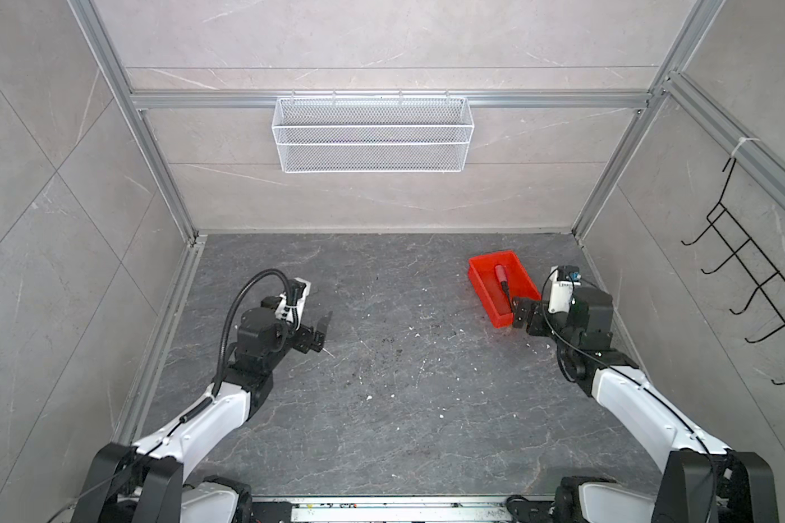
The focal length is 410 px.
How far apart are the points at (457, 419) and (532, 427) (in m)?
0.158
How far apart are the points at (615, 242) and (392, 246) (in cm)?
61.7
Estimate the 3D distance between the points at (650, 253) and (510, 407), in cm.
51.9
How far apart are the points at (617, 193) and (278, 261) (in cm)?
95.1
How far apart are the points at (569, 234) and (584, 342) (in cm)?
69.7
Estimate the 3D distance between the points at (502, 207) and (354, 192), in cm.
43.9
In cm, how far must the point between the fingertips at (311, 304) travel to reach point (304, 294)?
11.3
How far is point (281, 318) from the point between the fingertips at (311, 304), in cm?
13.4
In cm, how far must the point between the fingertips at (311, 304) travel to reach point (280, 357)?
16.6
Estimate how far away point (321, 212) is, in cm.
122.2
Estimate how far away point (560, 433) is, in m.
0.862
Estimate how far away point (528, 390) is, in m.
0.924
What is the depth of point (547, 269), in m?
1.154
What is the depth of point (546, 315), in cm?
78.7
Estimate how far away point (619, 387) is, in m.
0.564
